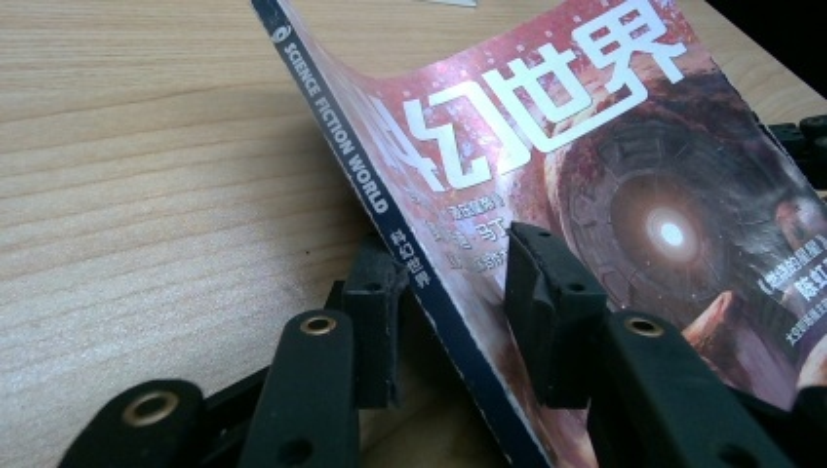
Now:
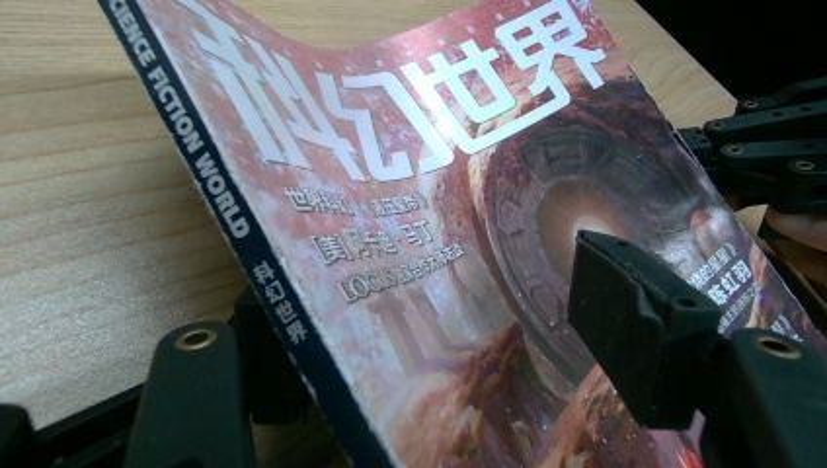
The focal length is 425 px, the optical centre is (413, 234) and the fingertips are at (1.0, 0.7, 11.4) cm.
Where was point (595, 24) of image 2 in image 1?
[676, 18]
